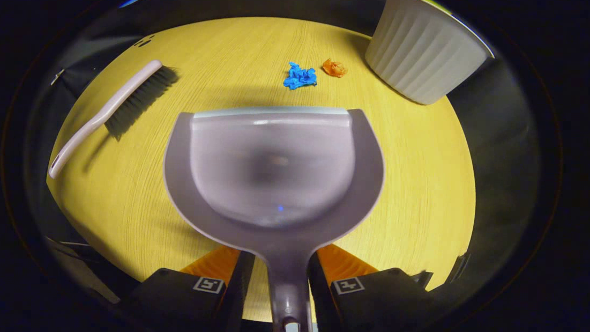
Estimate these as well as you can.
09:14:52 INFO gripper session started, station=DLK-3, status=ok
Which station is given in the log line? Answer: The station is DLK-3.
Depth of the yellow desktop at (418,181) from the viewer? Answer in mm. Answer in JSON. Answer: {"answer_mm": 209}
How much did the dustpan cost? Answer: Can't tell from the photo.
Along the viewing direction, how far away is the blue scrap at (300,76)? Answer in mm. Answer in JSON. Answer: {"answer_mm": 212}
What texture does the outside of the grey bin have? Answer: The outside of the bin has ridges running up and down it.
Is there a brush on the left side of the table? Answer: Yes, a brush with dark bristles lies on the left side.
